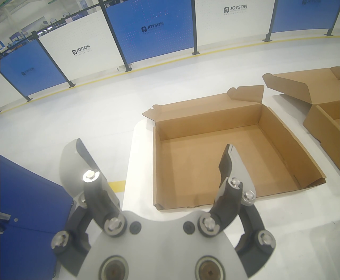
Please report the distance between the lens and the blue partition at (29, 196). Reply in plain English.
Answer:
Close to 2.6 ft.
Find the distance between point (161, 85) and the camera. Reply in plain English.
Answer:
The depth is 7.1 ft.
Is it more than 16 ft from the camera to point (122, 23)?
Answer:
no
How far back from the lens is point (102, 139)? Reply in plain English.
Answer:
Its depth is about 5.4 ft.
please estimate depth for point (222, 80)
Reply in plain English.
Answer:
Estimated at 6.1 ft.
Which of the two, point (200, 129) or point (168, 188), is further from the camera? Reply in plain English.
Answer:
Point (200, 129) lies farther out.
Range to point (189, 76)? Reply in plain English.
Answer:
Depth: 7.1 ft.
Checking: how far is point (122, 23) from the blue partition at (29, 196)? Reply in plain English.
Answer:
approx 9.8 ft
